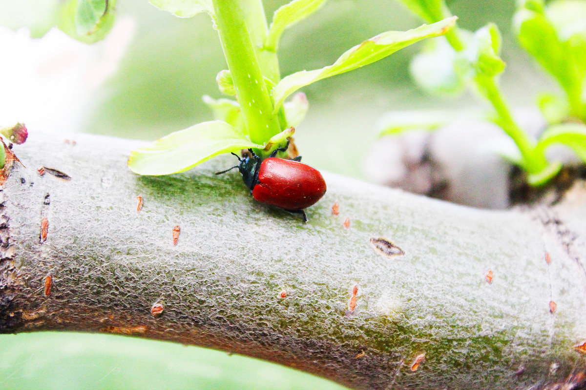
**Question:** Say the depth of the green leaf at (359, 56).
**Answer:** 5 cm

**Question:** For this image, determine the depth of the shiny red shell at (288, 184).
**Answer:** 5 cm

**Question:** What distance is the green stem at (512, 126) from the camera at?
**Answer:** 8 cm

**Question:** How far is the green stem at (512, 126) away from the shiny red shell at (288, 184)?
**Answer:** 4 cm

**Question:** How far is the surface at (354, 285) from where the picture was taken?
**Answer:** 5 cm

**Question:** At what distance from the camera does the surface at (416, 325) appear?
**Answer:** 5 cm

**Question:** the depth at the surface at (493, 292)?
**Answer:** 6 cm

**Question:** What's the depth of the surface at (233, 193) in this frame?
**Answer:** 6 cm

